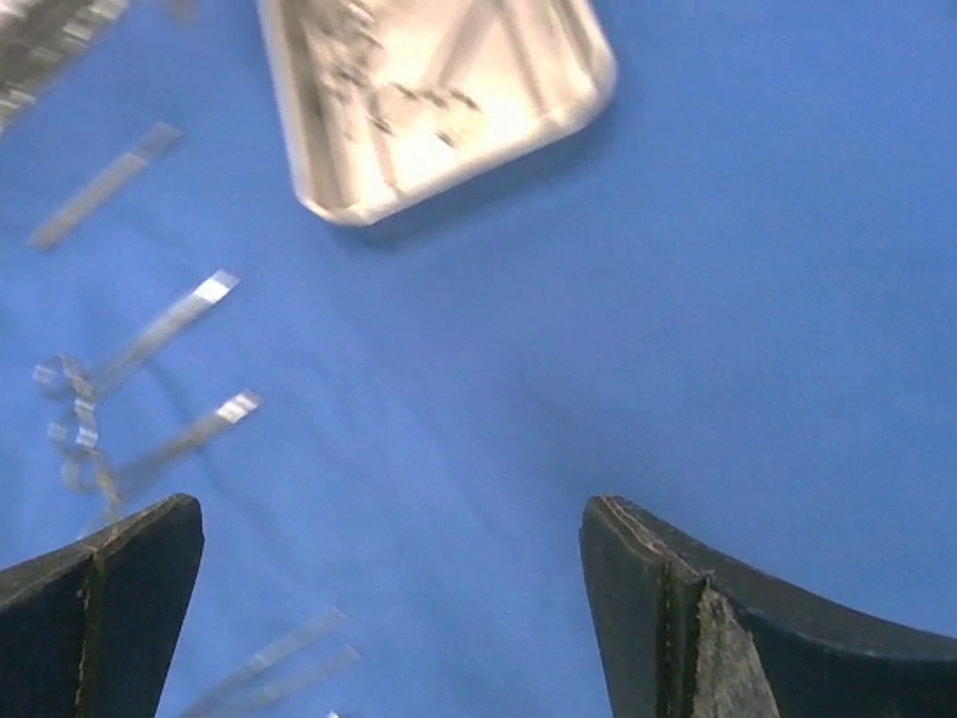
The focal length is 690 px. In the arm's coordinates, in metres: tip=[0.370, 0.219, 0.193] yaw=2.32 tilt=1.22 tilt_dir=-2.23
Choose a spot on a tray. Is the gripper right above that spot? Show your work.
Tray: pixel (409, 97)
Spot straight below the gripper: (550, 575)
Offset right in the picture ≈ -0.064 m
Offset up in the picture ≈ 0.270 m
Picture right, in the arm's axes = (cos(yaw), sin(yaw)) = (cos(2.32), sin(2.32)) = (-0.681, 0.732)
Picture up, in the arm's axes = (-sin(yaw), cos(yaw)) = (-0.732, -0.681)
Move = offset right · picture right + offset up · picture up = -0.064 · (-0.681, 0.732) + 0.270 · (-0.732, -0.681) = (-0.154, -0.231) m
Goal = tip + move = (0.370, 0.219) + (-0.154, -0.231) = (0.216, -0.012) m
Distance to move = √((-0.154)² + (-0.231)²) = 0.278 m
Lined up (within 0.02 m)? 0.278 ≥ 0.02, so no
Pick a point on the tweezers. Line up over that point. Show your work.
Tweezers: pixel (211, 708)
Spot straight below the gripper: (550, 575)
Offset right in the picture ≈ -0.174 m
Offset up in the picture ≈ -0.059 m
Picture right, in the arm's axes = (cos(yaw), sin(yaw)) = (cos(2.32), sin(2.32)) = (-0.681, 0.732)
Picture up, in the arm's axes = (-sin(yaw), cos(yaw)) = (-0.732, -0.681)
Move = offset right · picture right + offset up · picture up = -0.174 · (-0.681, 0.732) + (-0.059) · (-0.732, -0.681) = (0.162, -0.087) m
Goal = tip + move = (0.370, 0.219) + (0.162, -0.087) = (0.532, 0.132) m
Distance to move = √(0.162² + (-0.087)²) = 0.184 m
Already lined up (within 0.02 m)? 0.184 ≥ 0.02, so no
